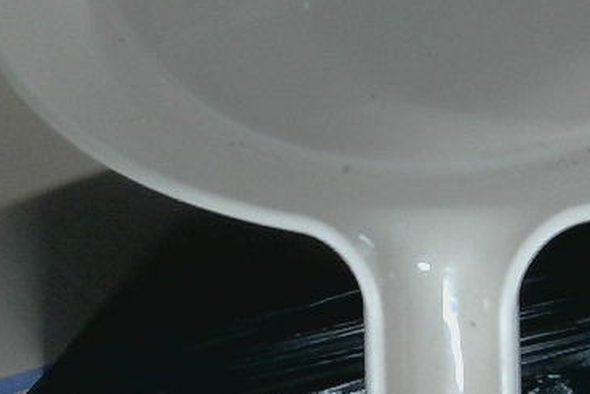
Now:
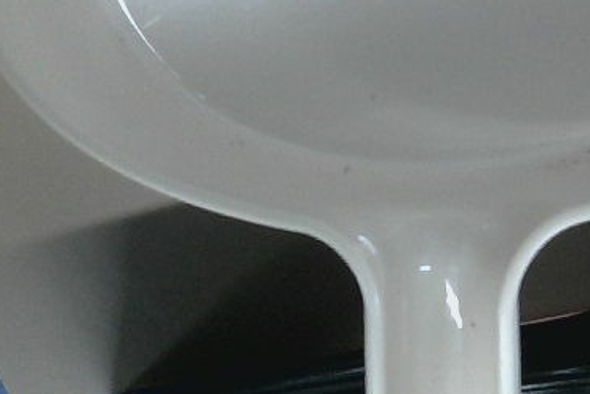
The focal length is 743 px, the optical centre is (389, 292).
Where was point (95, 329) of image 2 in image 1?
[21, 304]
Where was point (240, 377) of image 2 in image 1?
[163, 335]
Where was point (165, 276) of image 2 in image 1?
[83, 247]
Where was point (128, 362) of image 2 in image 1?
[57, 333]
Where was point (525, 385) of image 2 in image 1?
hidden
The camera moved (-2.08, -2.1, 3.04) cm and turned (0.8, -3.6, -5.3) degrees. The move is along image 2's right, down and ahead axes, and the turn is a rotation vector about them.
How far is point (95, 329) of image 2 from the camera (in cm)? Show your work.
In image 1: (21, 304)
Lens distortion: small
With the camera's turn undone = (21, 304) rotated by (-0.8, 3.6, 5.3) degrees = (77, 283)
Parallax in y = 283 - 329 = -46 px
Pixels from centre = 283 - 292 = -9 px
Depth = (focal length * move down - pixels from centre * move ahead) / parallax = (743 * (-2.1) - (-9) * 3.04) / (-46) = (-1560.3 - (-27.36)) / (-46) = -1532.94 / (-46) = 33.3 cm
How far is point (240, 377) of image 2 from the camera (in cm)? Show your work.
In image 1: (163, 335)
Lens distortion: small
With the camera's turn undone = (163, 335) rotated by (-0.8, 3.6, 5.3) degrees = (210, 326)
Parallax in y = 326 - 377 = -51 px
Pixels from centre = 326 - 292 = 34 px
Depth = (focal length * move down - pixels from centre * move ahead) / parallax = (743 * (-2.1) - 34 * 3.04) / (-51) = (-1560.3 - 103.36) / (-51) = -1663.66 / (-51) = 32.6 cm
